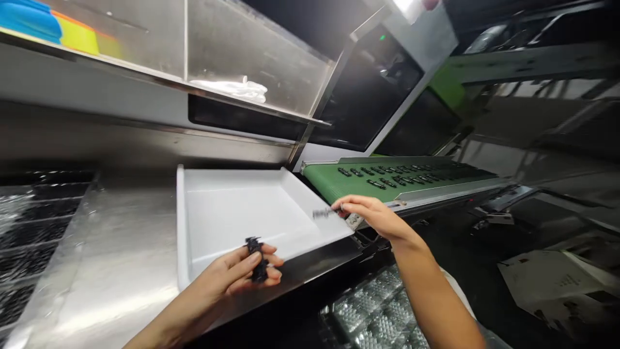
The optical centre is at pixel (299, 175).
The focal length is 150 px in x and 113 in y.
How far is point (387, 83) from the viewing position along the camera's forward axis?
37.12 inches

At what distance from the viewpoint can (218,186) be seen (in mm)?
548

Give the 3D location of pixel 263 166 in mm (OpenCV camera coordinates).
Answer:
(-172, -56, 735)

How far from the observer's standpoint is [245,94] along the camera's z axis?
1.448ft

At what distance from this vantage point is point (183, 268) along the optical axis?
234mm

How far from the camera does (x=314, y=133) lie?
118.9cm

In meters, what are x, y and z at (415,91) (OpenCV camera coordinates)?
(0.662, -0.629, 0.871)

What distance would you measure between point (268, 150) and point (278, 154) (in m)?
0.056

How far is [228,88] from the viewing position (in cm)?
40.5

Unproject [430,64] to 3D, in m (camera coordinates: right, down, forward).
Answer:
(0.633, -0.707, 0.737)

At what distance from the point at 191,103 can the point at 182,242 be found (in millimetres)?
512

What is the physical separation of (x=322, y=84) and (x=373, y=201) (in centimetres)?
60.3

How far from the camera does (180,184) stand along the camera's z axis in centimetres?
42.0

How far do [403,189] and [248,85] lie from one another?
0.684 metres

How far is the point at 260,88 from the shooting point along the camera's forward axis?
0.429 meters

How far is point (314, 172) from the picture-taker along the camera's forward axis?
0.601 meters
